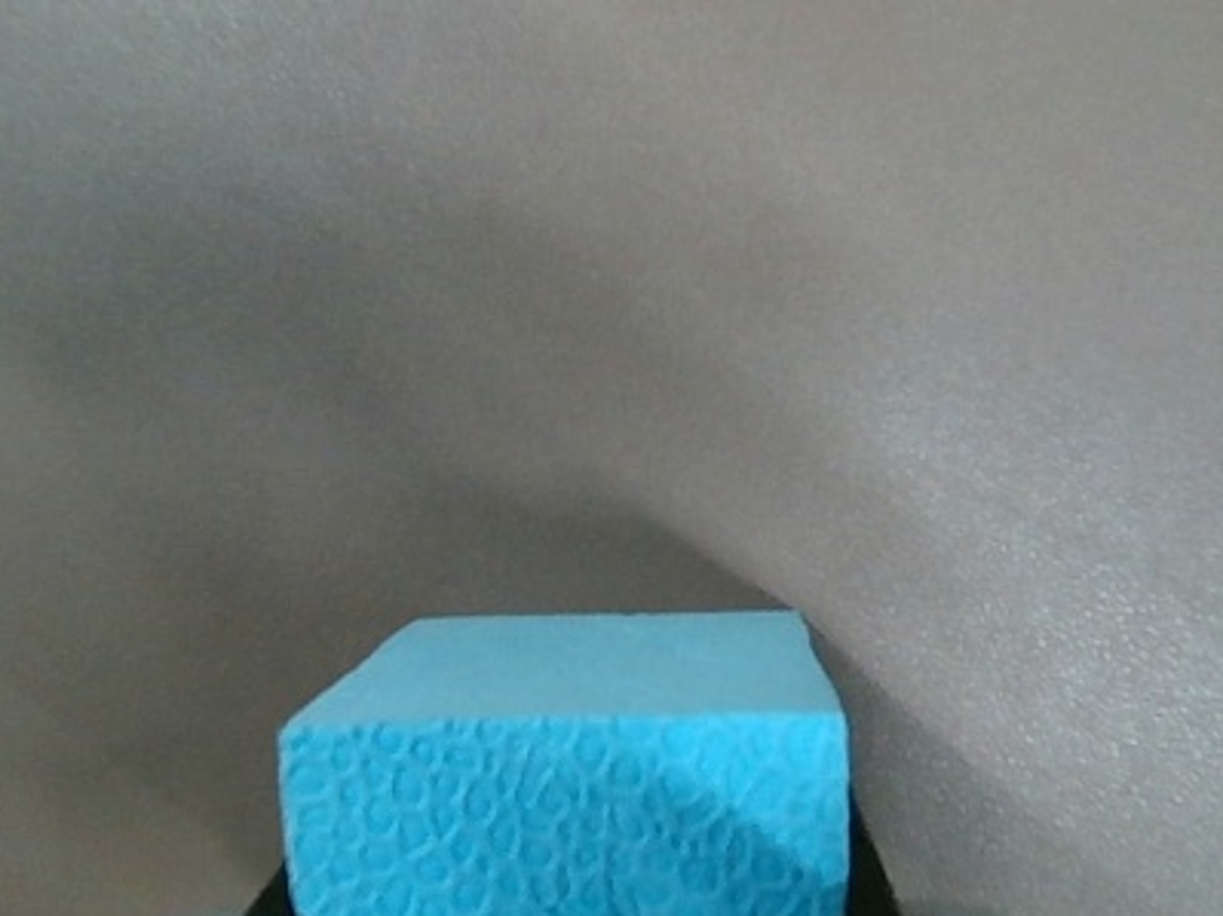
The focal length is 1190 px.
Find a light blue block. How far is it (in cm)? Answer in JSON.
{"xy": [565, 828], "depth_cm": 12.1}
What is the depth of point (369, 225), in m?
0.18
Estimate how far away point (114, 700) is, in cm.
18.0
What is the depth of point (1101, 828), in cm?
17.6
